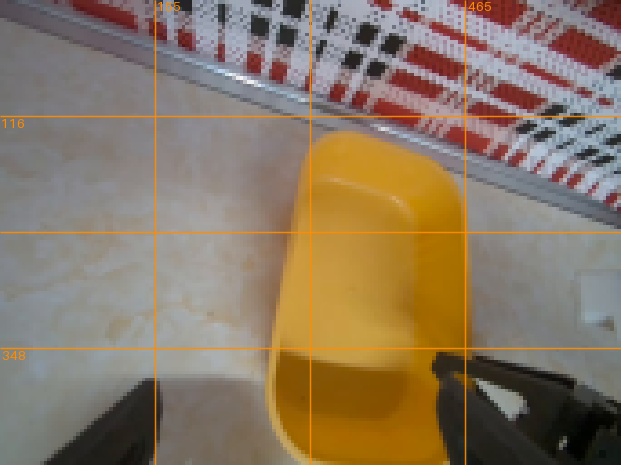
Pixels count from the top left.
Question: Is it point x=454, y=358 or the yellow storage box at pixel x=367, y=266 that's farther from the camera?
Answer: yellow storage box at pixel x=367, y=266

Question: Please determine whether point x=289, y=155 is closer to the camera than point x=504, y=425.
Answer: No

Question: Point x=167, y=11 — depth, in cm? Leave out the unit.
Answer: 29.9

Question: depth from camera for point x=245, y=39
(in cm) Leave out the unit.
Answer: 32.2

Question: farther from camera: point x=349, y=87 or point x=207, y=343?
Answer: point x=349, y=87

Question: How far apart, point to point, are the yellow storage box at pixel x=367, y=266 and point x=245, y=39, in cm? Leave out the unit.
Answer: 27.4

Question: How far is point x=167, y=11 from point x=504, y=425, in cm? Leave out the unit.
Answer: 40.3

